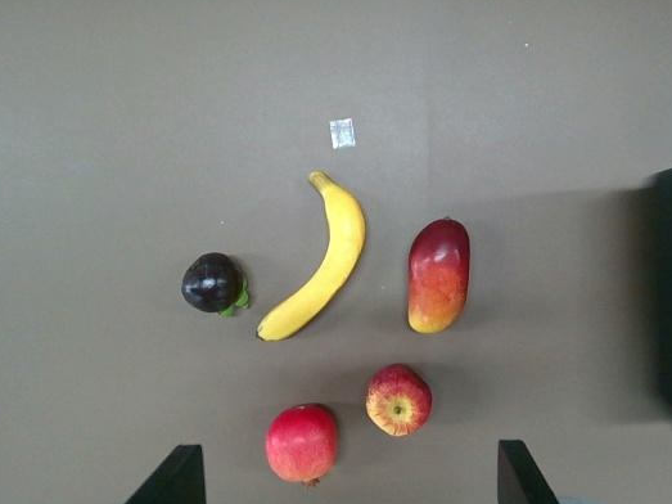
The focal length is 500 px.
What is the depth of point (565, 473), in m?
0.583
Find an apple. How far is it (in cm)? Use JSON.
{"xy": [398, 399], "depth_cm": 51.0}
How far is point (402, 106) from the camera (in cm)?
53.0
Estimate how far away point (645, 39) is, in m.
0.520
